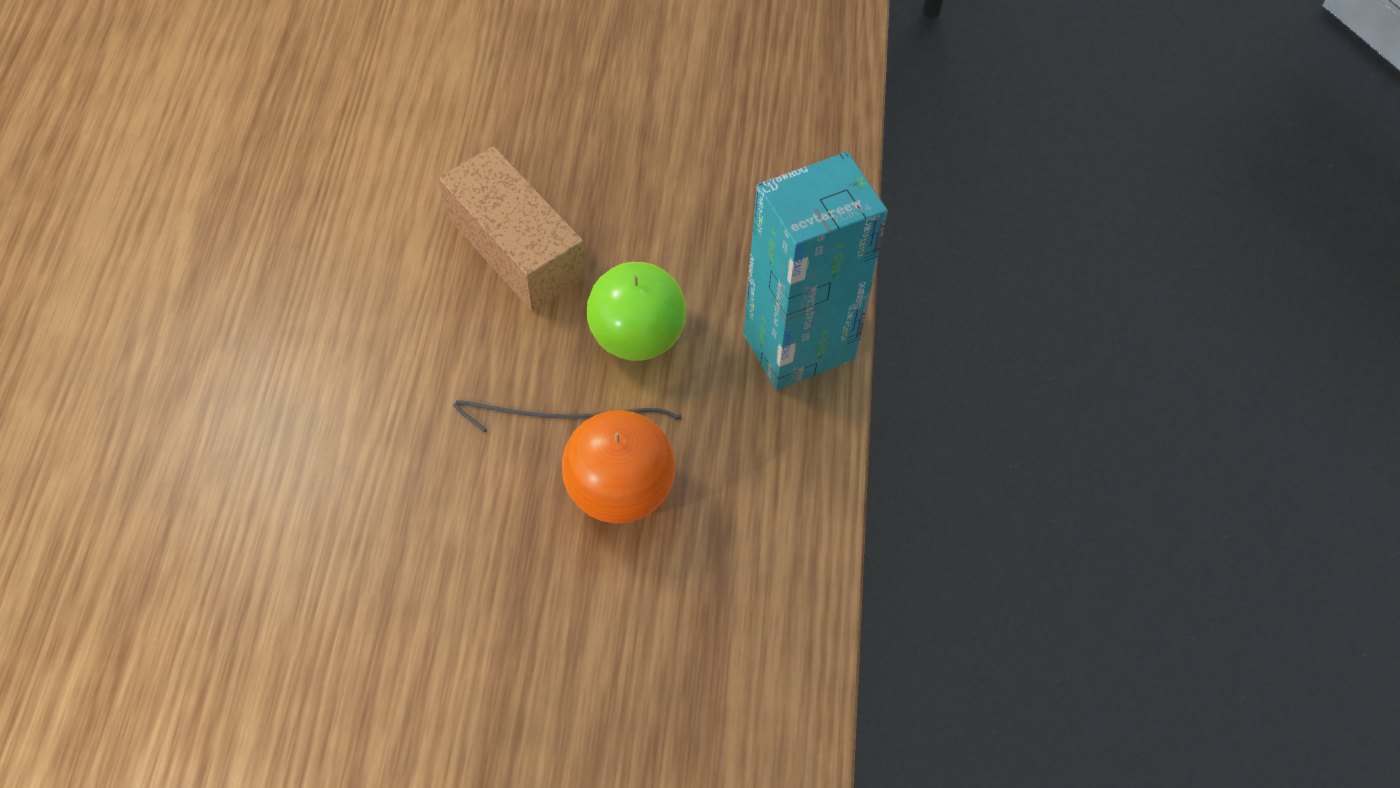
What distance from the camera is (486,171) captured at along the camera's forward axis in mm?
1208

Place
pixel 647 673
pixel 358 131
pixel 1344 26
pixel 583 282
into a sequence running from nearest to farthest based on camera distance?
pixel 647 673 → pixel 583 282 → pixel 358 131 → pixel 1344 26

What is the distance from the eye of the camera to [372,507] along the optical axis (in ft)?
3.614

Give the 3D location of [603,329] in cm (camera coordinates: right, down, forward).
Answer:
(-7.5, -5.0, 113.0)

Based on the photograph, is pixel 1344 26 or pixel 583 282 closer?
pixel 583 282

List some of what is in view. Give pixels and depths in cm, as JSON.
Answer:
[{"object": "box", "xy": [812, 268], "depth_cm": 103.4}]

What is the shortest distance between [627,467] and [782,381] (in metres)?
0.175

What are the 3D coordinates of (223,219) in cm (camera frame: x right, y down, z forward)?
(-40.7, -14.9, 124.0)

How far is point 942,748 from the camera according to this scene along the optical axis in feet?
5.604

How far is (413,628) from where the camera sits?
1052mm

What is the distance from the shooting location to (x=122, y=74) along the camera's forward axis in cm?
132.3

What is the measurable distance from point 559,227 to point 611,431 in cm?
21.2

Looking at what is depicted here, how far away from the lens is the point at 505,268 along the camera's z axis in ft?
3.906

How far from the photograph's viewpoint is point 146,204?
1246mm

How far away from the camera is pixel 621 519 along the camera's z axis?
1.063 meters

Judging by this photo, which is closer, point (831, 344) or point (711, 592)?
point (711, 592)

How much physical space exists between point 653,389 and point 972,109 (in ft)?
4.066

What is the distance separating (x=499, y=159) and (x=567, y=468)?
0.303m
